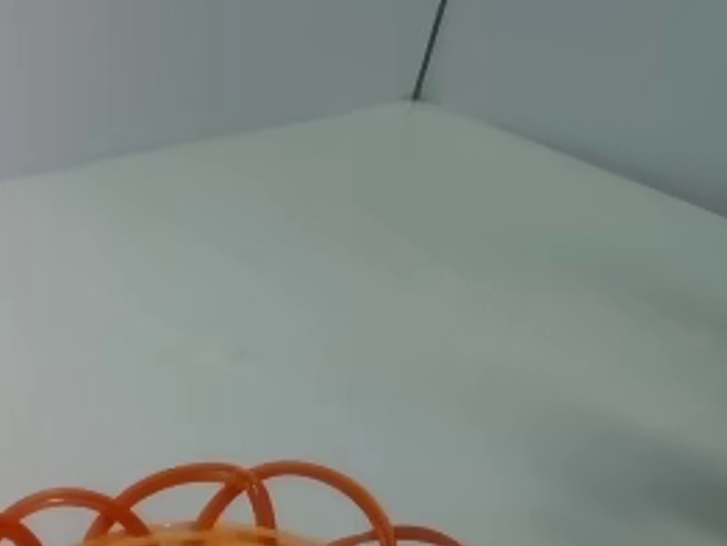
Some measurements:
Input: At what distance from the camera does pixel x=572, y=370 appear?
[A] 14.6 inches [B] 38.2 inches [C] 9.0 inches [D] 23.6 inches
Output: [D] 23.6 inches
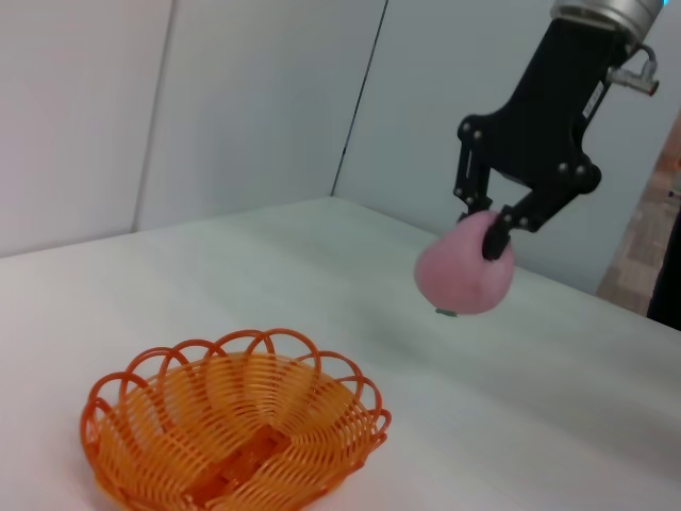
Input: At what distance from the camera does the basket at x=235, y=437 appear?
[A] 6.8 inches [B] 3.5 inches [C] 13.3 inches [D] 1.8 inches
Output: [C] 13.3 inches
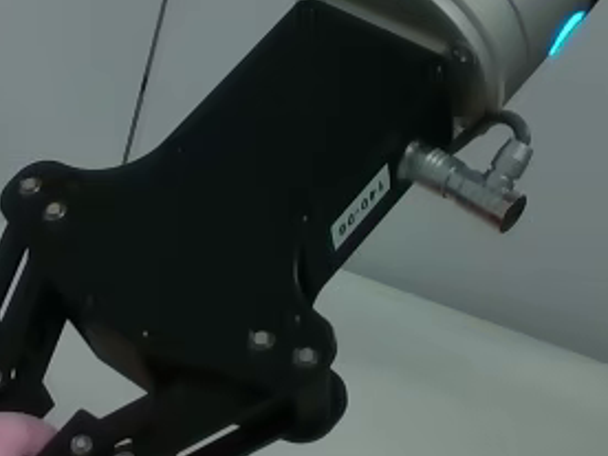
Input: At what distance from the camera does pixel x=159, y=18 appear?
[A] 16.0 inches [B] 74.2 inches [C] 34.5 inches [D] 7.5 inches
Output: [C] 34.5 inches
